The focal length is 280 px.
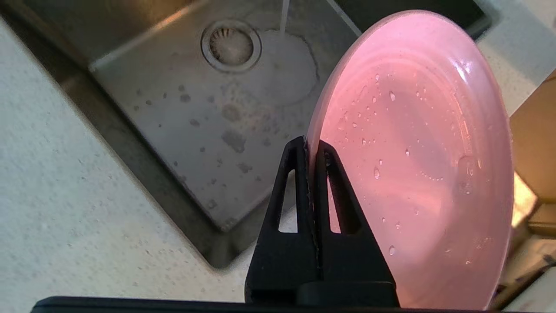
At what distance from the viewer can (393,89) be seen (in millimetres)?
187

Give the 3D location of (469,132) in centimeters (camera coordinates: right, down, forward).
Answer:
(14.6, -2.1, 21.6)

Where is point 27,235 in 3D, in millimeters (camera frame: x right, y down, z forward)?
(-221, 67, 250)

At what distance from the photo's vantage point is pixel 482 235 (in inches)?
8.18

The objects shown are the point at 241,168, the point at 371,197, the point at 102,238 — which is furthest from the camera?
the point at 241,168

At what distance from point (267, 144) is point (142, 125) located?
223 millimetres

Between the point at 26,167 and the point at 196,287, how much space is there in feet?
0.63

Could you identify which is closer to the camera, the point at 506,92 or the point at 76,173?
the point at 76,173

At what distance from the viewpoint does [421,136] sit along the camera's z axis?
204 millimetres

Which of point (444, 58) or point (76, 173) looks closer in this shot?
point (444, 58)

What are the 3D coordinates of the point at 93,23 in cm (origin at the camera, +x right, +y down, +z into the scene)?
(-28.5, -21.0, 43.6)

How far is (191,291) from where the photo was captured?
25.8cm

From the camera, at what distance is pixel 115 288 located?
0.25 metres

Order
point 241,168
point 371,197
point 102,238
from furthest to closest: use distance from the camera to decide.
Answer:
point 241,168 > point 102,238 > point 371,197

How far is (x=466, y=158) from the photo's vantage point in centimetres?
21.9

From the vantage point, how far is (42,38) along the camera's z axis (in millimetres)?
371

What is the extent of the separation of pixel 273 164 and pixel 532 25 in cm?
45.0

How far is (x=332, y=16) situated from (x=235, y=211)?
0.46 metres

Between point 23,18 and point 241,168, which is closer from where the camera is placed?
point 23,18

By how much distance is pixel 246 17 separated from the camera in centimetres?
58.7

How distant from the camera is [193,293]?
0.26 meters

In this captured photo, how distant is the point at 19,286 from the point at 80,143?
0.13 meters

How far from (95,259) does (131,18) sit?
1.337ft
